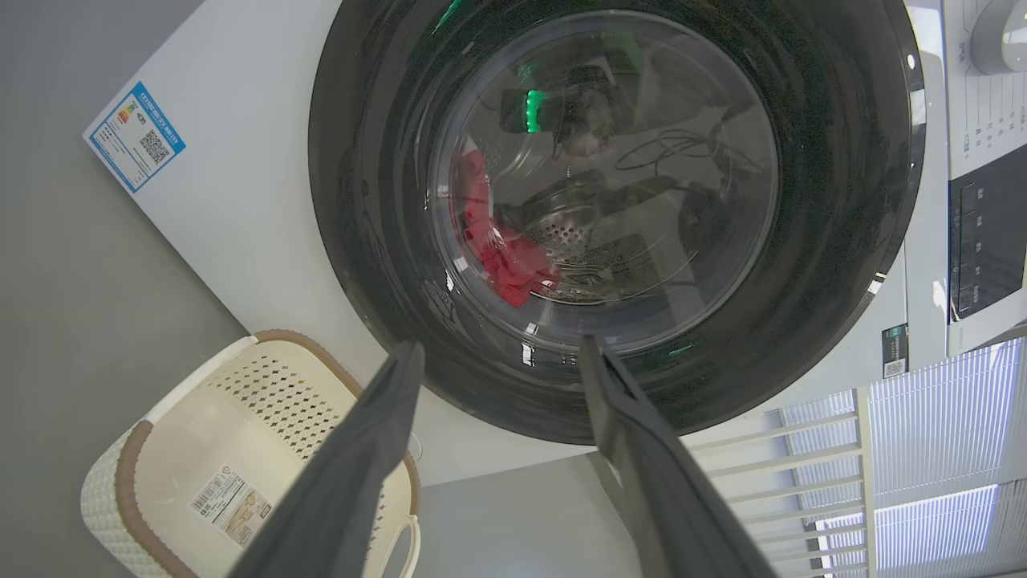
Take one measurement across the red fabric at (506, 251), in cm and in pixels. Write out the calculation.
True size ≈ 13.6 cm
Edge pixels: (461, 183), (533, 291)
Size in the image = √((533 − 461)² + (291 − 183)²) = 130 px
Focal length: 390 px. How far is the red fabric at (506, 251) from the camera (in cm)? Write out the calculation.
Depth = focal length × true size / size in the image = 390 × 13.6 / 130 = 40.8 cm
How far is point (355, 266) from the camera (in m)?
0.352
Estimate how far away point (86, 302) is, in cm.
34.7
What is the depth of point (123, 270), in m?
0.385
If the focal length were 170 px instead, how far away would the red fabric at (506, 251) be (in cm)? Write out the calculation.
Depth = focal length × true size / size in the image = 170 × 13.6 / 130 = 17.8 cm
